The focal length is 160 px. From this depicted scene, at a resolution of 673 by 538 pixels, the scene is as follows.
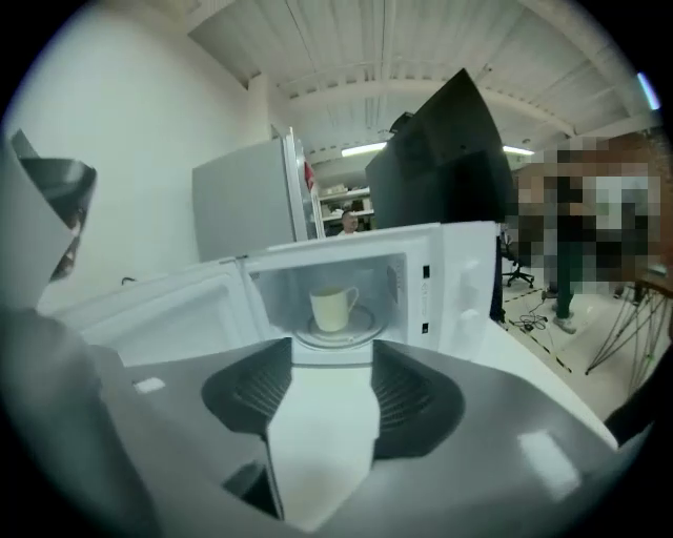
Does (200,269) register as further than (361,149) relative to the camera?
No

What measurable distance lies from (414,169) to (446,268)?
97.5 cm

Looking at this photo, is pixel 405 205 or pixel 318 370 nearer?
pixel 318 370

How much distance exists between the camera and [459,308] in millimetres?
211

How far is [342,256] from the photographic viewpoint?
0.257 m

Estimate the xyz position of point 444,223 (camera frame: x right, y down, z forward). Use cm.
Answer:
(61.9, -22.6, 79.6)

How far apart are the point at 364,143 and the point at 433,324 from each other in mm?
3787

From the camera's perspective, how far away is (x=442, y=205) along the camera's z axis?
2.545 feet

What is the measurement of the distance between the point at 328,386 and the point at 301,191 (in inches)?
25.37

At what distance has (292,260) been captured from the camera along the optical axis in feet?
0.879

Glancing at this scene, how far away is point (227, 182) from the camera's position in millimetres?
588

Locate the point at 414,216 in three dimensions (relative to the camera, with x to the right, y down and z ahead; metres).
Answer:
(0.551, -0.320, 1.027)

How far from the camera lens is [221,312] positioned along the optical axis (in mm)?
226

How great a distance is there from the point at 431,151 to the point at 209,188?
3.820 ft

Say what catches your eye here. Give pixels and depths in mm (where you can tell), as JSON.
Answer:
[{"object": "glass turntable", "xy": [339, 334]}, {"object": "cream cup", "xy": [335, 308], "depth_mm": 345}]

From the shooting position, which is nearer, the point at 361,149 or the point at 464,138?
the point at 464,138

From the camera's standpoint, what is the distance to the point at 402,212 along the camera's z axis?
115.2 cm

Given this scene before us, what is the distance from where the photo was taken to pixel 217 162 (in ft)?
1.867
